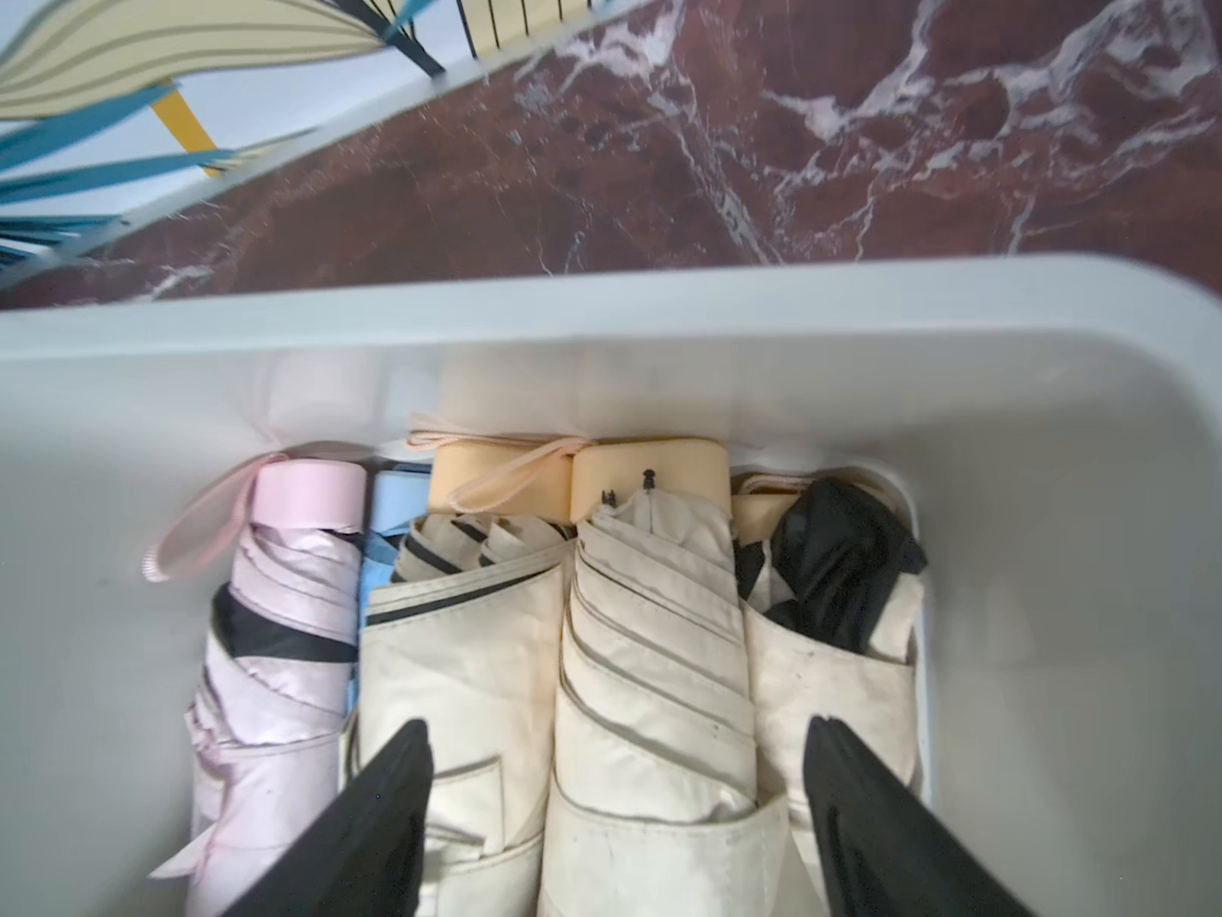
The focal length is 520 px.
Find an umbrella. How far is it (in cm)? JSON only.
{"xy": [661, 835], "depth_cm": 13.2}
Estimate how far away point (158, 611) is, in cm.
18.2
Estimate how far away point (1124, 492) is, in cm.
8.7
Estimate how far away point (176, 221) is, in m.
0.32
